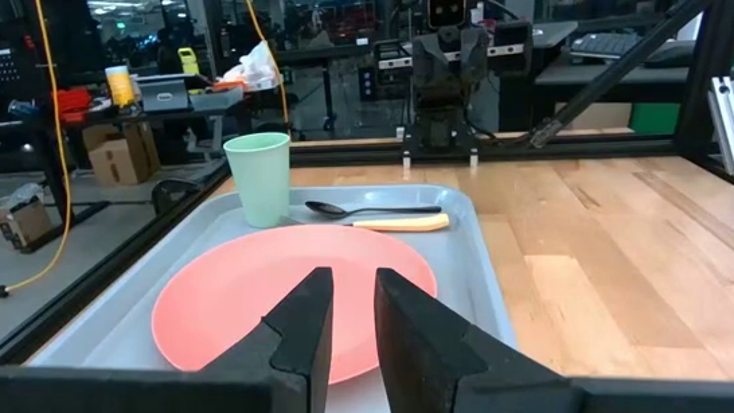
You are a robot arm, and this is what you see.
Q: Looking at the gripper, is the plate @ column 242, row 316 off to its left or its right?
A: It's left for the plate @ column 242, row 316.
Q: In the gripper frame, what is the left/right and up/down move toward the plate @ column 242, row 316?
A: Go 0.074 m to the left and 0.165 m down.
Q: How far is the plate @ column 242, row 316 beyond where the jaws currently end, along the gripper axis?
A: Something like 0.235 m.
